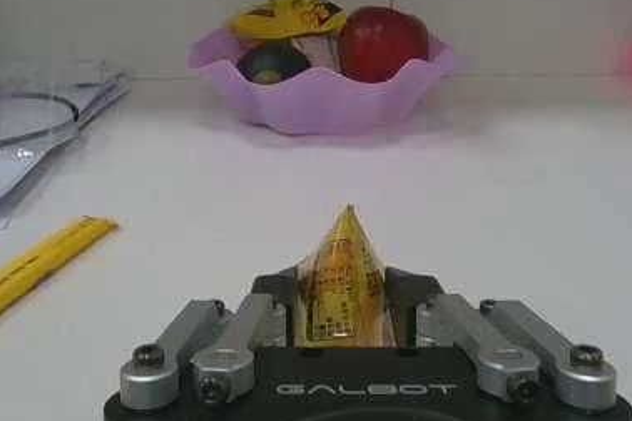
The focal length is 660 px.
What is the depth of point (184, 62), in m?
0.647
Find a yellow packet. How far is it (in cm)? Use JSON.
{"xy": [298, 14], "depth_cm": 54.2}
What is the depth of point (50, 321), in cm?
27.7
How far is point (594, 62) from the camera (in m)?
0.671
